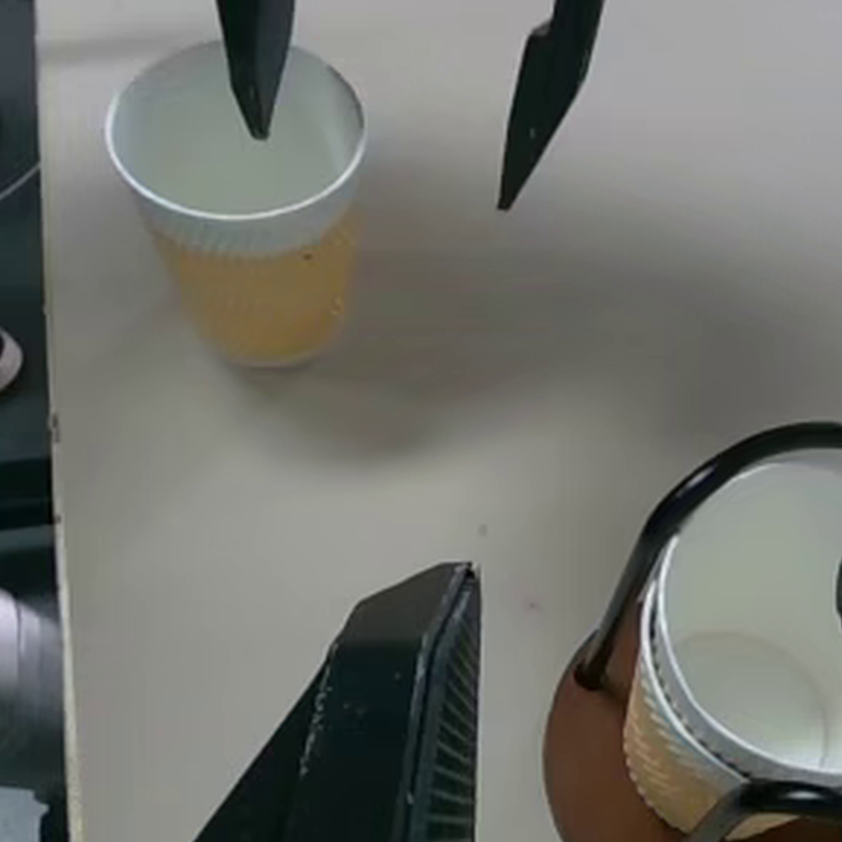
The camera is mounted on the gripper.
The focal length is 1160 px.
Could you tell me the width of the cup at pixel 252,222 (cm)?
~6.5 centimeters
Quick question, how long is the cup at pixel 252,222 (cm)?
~10.0 centimeters
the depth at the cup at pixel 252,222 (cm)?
~31.5 centimeters
